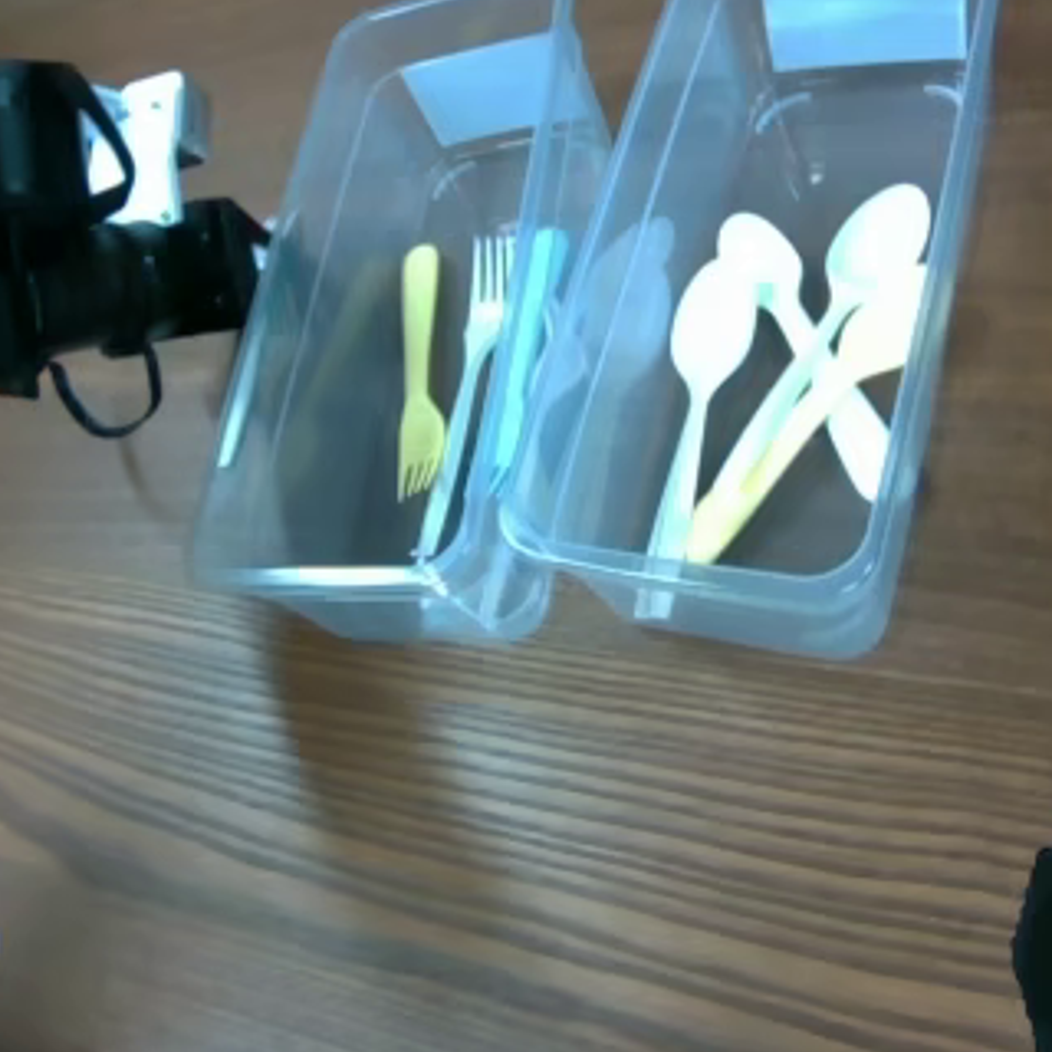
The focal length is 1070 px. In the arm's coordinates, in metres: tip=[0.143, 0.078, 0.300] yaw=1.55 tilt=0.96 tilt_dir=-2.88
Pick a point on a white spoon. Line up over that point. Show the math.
White spoon: at (754, 244)
Spot straight below the gripper: (853, 1011)
Offset right in the image ≈ 0.001 m
Offset up in the image ≈ 0.316 m
Image right, in the arm's axes = (cos(yaw), sin(yaw)) = (cos(1.55), sin(1.55)) = (0.021, 1.000)
Image up, in the arm's axes = (-sin(yaw), cos(yaw)) = (-1.000, 0.021)
Move = offset right × image right + offset up × image up = 0.001 × (0.021, 1.000) + 0.316 × (-1.000, 0.021) = (-0.316, 0.008) m
New position = tip + move = (0.143, 0.078) + (-0.316, 0.008) = (-0.173, 0.086) m
Length of the move = √((-0.316)² + 0.008²) = 0.316 m
Already lined up (within 0.02 m)? 0.316 ≥ 0.02, so no
